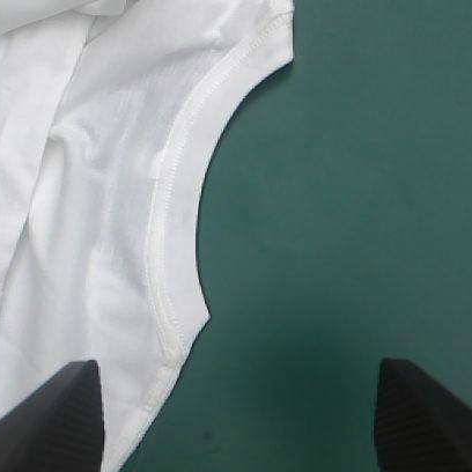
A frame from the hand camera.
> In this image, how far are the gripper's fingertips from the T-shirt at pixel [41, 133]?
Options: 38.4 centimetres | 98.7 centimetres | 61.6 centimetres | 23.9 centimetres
23.9 centimetres
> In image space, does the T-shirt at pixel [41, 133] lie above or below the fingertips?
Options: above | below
above
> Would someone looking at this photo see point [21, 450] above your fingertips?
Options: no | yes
no
